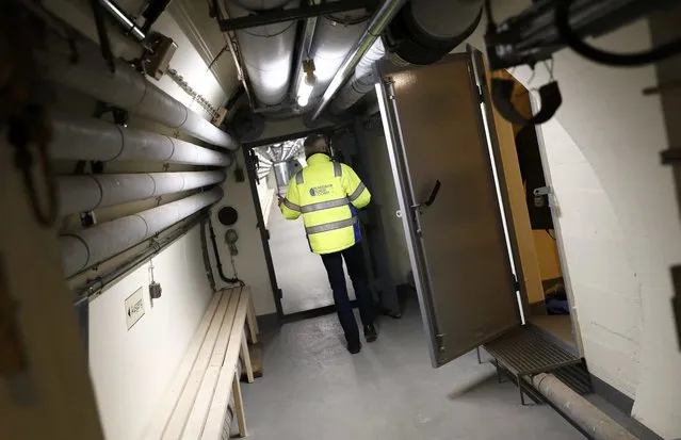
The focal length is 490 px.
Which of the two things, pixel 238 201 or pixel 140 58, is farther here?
pixel 238 201

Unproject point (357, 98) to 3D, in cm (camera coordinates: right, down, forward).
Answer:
(14, -98, 396)

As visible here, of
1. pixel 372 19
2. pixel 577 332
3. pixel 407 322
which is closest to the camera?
pixel 372 19

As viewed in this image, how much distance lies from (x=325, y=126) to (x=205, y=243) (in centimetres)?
174

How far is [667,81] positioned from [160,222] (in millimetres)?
2214

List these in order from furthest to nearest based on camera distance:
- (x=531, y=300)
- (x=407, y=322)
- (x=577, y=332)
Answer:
(x=407, y=322), (x=531, y=300), (x=577, y=332)

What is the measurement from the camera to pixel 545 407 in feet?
9.32

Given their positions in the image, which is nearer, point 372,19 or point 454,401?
point 372,19

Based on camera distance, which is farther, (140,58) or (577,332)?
(577,332)

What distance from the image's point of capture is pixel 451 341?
3.16 metres

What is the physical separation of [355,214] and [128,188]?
2.59 metres

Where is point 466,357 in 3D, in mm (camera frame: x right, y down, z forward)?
(951, 1040, 3711)

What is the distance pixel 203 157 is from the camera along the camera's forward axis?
123 inches

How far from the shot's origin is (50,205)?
0.81m

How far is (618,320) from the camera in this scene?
8.16ft

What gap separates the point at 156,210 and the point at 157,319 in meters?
0.61

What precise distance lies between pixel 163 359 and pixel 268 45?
1.78m

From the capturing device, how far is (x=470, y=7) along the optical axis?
1.88m

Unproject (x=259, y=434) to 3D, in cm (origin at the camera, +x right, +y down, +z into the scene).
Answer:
(-51, 135, 310)

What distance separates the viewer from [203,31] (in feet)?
8.57

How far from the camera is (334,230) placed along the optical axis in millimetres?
4105

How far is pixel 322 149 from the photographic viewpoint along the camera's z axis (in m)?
4.35

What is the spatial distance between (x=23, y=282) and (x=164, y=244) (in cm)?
236
